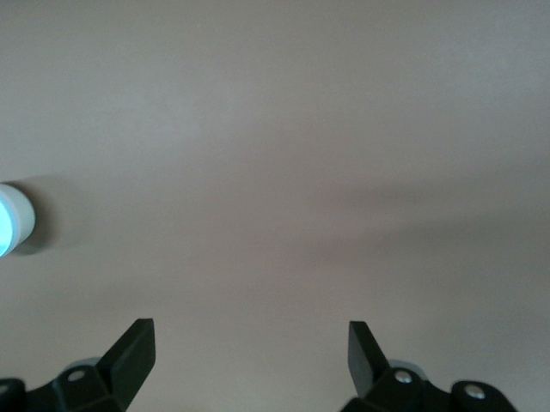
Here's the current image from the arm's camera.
(1) For this image, is the camera closer to the point at (262, 19) or not, when compared with the point at (509, 354)? (yes/no)
Solution: Yes.
(2) Guess how far the point at (163, 364) is from the lens.
Solution: 572 mm.
(3) What's the z-distance of the point at (336, 43) from the camera?
Solution: 452 mm.
(4) Tell me how far into the scene the point at (500, 257) sits, measured from the camera.
Solution: 499 mm.
